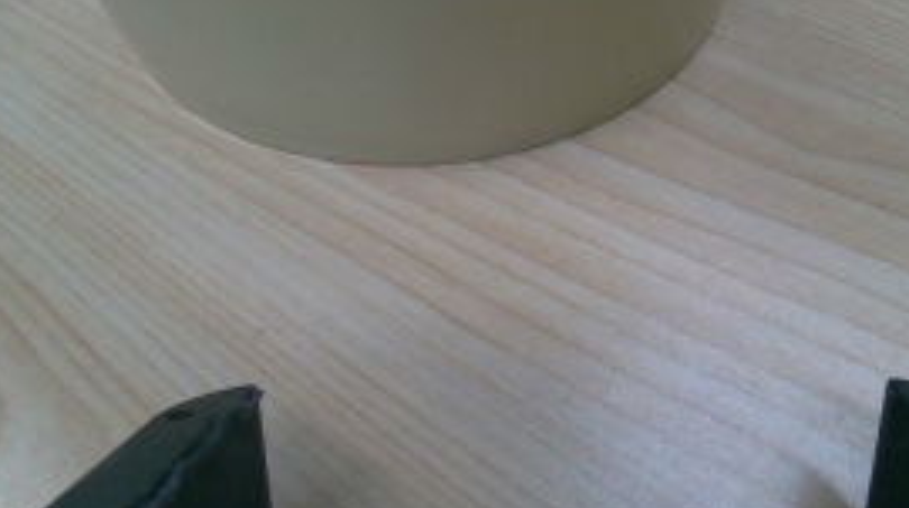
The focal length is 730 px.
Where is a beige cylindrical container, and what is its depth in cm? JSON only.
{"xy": [361, 62], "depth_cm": 11.3}
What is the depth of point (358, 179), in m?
0.132
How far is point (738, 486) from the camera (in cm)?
10.4
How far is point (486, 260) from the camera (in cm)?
12.3
